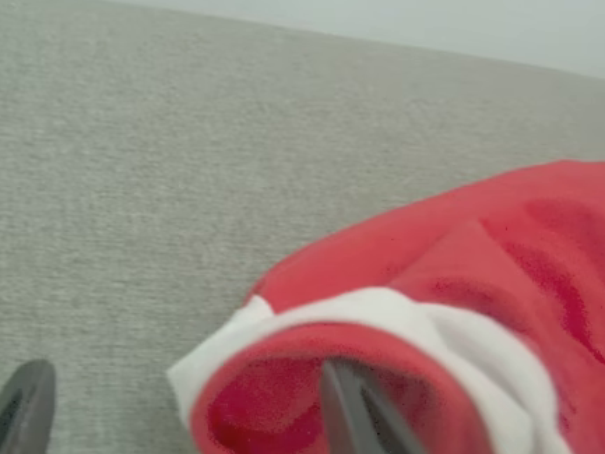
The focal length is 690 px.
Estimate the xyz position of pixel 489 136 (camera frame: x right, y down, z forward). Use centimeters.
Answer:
(8.1, -3.8, 33.1)

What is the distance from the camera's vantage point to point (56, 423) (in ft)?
0.464

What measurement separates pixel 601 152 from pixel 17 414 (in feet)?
1.082

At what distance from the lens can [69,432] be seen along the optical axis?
0.141m

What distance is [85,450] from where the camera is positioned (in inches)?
5.49

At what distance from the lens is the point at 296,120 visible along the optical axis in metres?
0.284

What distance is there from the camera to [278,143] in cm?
26.4

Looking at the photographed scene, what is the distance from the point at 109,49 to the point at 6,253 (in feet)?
0.455

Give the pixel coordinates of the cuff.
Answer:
(403, 320)

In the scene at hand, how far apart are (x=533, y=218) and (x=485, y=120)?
160 millimetres

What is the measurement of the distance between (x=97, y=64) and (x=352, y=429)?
221 millimetres

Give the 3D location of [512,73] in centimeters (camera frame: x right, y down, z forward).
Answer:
(11.3, -8.2, 42.1)

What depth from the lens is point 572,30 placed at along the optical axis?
0.654m

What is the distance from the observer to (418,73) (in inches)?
14.76

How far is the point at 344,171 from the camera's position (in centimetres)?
26.4
